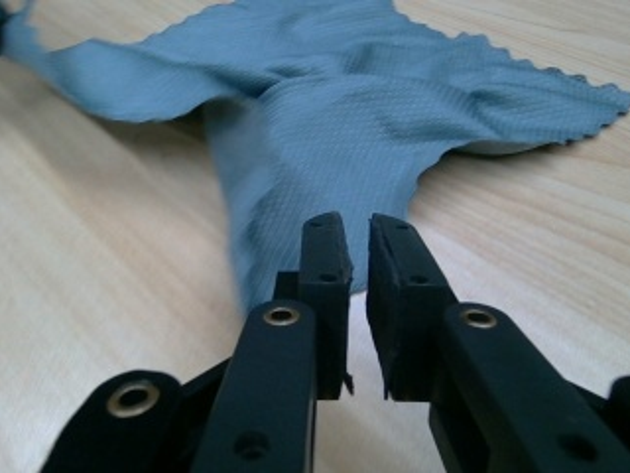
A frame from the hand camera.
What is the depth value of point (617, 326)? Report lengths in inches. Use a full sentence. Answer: Point (617, 326) has a depth from the camera of 5.6 in.
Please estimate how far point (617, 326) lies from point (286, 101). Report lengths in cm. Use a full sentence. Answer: Point (617, 326) and point (286, 101) are 15.5 cm apart.
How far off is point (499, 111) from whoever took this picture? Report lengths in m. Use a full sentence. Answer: Point (499, 111) lies at roughly 0.203 m from the camera.
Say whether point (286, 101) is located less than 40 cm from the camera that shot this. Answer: Yes.
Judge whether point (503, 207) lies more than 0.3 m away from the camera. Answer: No.
